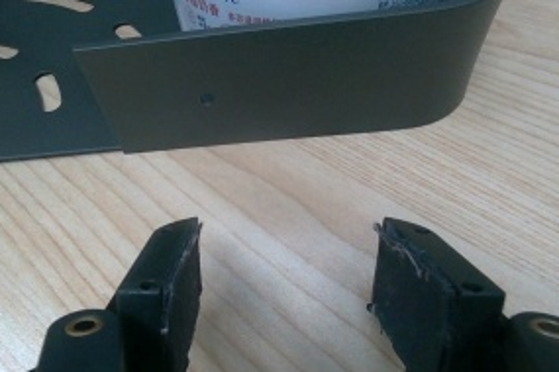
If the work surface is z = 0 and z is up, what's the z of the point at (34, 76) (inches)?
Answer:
Approx. 0.0 inches
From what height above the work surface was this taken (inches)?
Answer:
Approx. 4.2 inches
